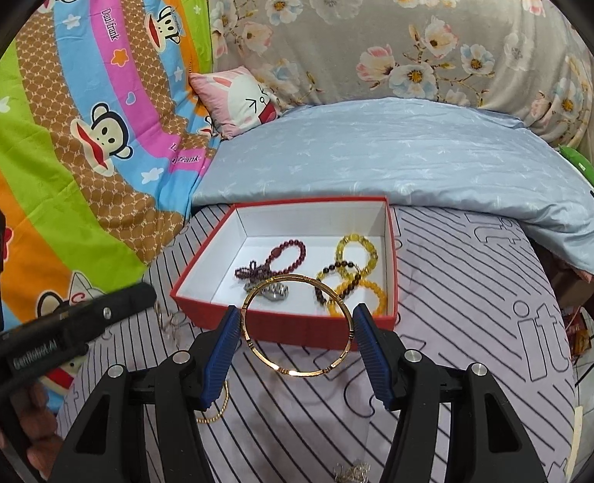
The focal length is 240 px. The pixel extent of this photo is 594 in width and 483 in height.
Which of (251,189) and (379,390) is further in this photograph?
(251,189)

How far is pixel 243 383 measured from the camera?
0.668 ft

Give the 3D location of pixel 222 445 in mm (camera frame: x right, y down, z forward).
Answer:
(-69, 188, 153)

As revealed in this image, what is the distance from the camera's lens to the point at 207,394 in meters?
0.062

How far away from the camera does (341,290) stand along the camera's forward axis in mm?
265

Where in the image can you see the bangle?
(296, 326)

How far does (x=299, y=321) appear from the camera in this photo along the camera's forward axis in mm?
187

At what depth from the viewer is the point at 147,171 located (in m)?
0.514

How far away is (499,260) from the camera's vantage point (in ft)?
0.783

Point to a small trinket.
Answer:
(350, 474)

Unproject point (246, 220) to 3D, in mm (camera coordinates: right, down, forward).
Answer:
(-81, -33, 372)

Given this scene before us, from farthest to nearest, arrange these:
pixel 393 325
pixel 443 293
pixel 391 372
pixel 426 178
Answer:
1. pixel 426 178
2. pixel 443 293
3. pixel 393 325
4. pixel 391 372

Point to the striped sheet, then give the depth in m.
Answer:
(469,320), 0.196 m

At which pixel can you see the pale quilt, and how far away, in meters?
(392, 154), 0.470 meters

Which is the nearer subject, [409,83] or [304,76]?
[409,83]

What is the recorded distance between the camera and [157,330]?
0.887 ft

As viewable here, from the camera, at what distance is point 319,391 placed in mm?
187

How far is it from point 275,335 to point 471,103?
3.947 feet

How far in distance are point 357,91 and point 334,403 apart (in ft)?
3.745

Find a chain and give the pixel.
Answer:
(213, 414)

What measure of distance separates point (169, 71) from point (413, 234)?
2.858 feet

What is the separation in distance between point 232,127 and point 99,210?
0.650 metres
